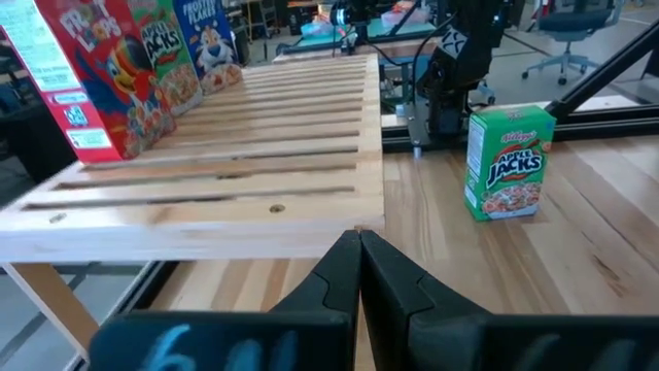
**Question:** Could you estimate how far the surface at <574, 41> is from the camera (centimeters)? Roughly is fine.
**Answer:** 334 centimeters

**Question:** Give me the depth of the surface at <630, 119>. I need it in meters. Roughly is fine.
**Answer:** 0.55 meters

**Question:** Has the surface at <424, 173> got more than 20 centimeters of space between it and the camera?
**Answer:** Yes

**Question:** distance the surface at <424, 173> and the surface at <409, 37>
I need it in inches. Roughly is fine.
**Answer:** 49 inches

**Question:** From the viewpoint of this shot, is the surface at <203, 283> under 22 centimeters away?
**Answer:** No

